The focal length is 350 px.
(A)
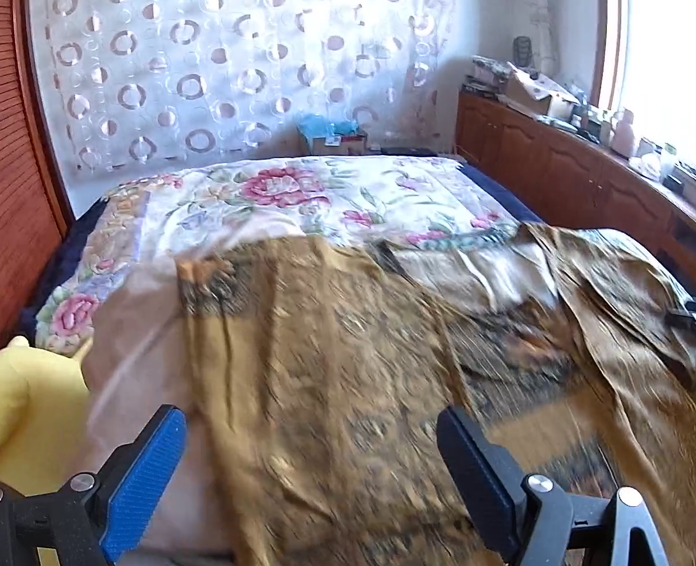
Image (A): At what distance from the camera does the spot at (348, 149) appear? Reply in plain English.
I'd estimate 1.670 metres.

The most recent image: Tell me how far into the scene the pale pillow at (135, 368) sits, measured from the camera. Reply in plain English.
Its depth is about 0.166 metres.

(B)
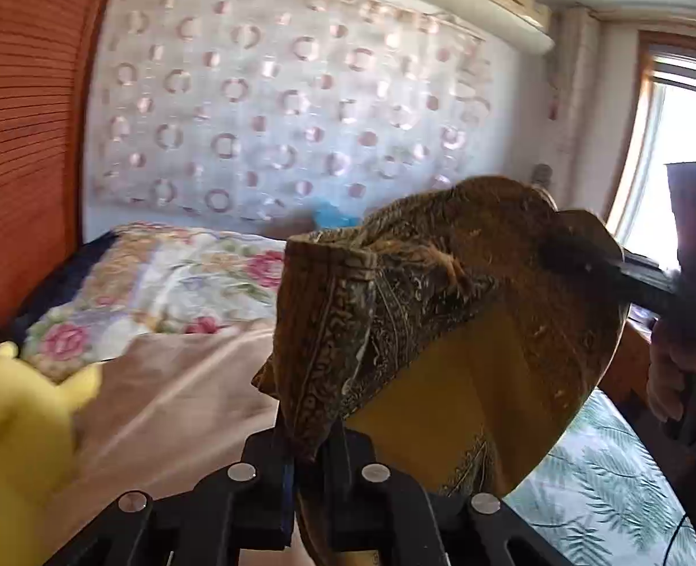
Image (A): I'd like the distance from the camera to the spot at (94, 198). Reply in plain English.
Around 1.537 metres.

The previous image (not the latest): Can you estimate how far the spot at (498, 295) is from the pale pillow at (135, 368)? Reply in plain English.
approx 0.266 metres

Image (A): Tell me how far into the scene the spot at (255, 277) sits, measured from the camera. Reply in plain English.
The camera is 0.211 metres from the spot at (255, 277).

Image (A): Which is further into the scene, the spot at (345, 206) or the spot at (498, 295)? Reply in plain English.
I think the spot at (345, 206).

